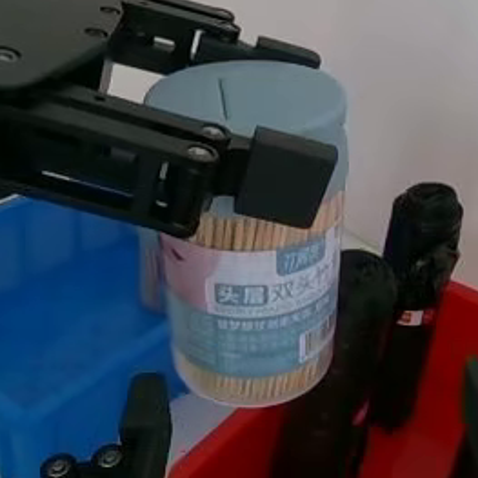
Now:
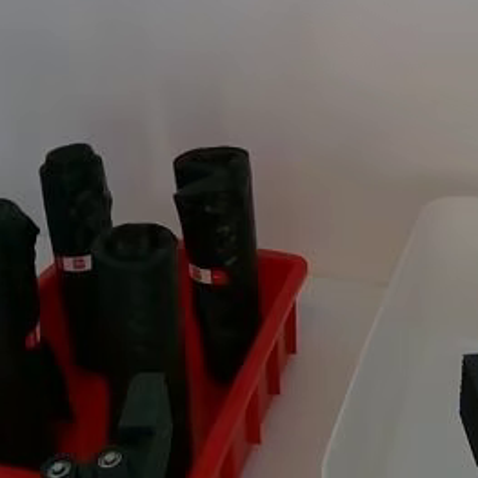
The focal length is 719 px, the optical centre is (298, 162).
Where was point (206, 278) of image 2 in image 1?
out of view
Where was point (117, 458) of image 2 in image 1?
on the gripper
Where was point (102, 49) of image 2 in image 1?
[456, 56]
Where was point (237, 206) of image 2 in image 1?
out of view
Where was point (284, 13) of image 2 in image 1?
out of view
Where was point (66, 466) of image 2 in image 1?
on the gripper
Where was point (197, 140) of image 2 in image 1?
out of view
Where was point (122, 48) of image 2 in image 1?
out of view
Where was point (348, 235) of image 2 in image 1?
out of view
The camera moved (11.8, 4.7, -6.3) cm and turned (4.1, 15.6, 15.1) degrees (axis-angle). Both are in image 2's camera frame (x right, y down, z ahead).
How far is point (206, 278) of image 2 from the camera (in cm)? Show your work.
Same point in image 1: out of view, so can't triangulate
Depth by eye ≈ 45.6 cm
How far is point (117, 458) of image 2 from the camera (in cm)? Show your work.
Same point in image 1: it moves with the camera, so can't triangulate
Depth by eye ≈ 14.1 cm
